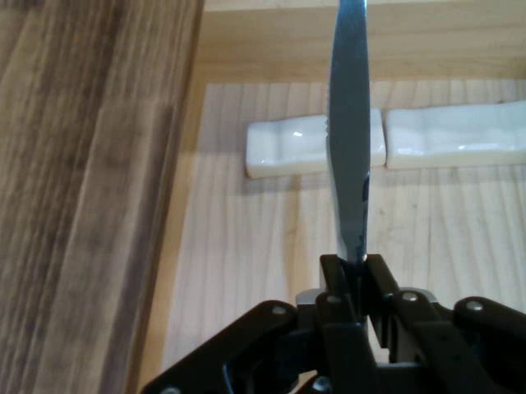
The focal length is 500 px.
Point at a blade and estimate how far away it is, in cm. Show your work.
Pixel: (349, 106)
Endpoints: (328, 131), (369, 131)
Size in pixels = 369 − 328 = 41 px
Physical size ≈ 1.2 cm
Depth = focal length × physical size / size in pixels = 500 × 1.2 / 41 = 14.6 cm
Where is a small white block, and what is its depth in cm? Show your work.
Pixel: (485, 135)
Endpoints: (455, 106), (457, 166)
Size in pixels = √((457 − 455)² + (166 − 106)²) = 60 px
Physical size ≈ 4.5 cm
Depth = focal length × physical size / size in pixels = 500 × 4.5 / 60 = 37.5 cm
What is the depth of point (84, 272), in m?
0.274
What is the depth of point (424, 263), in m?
0.352
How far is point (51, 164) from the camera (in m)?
0.303
